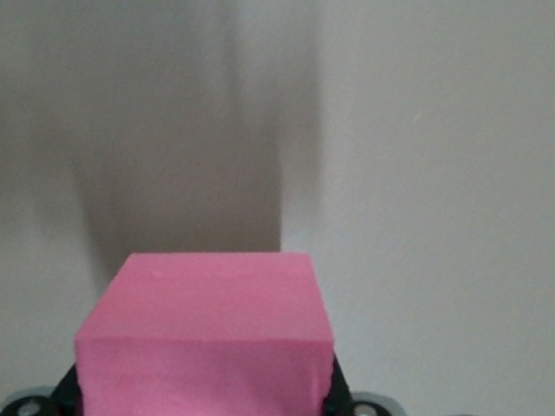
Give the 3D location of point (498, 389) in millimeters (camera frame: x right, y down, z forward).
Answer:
(97, 79, 241)

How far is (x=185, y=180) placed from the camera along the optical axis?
194 millimetres

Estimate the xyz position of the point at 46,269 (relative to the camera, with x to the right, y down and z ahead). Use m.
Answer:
(-0.087, 0.023, 0.194)

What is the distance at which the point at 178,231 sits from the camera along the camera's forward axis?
19.8 centimetres

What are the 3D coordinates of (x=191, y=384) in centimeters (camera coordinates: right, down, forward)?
(-1.9, 3.9, 11.7)

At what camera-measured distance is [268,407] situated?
0.391 ft

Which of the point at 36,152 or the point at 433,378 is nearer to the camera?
the point at 36,152

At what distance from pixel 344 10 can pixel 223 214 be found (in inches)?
3.41

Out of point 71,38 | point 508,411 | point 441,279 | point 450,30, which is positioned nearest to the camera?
point 71,38

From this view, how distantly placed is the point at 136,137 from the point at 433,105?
0.367 feet

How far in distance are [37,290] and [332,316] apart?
0.380 ft

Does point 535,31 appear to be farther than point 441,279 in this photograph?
No

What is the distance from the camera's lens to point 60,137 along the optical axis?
0.182 metres

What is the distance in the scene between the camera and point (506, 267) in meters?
0.226

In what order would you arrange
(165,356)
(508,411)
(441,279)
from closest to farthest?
(165,356) < (441,279) < (508,411)

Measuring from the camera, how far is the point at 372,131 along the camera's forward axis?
0.201 metres

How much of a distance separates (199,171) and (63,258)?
61mm

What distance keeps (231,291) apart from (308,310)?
22 mm

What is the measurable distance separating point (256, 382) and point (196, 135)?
3.95 inches

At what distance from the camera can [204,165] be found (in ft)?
0.635

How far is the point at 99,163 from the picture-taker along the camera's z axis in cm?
18.7

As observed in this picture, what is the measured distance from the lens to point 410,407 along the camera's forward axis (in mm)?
236

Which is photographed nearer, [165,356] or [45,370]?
[165,356]
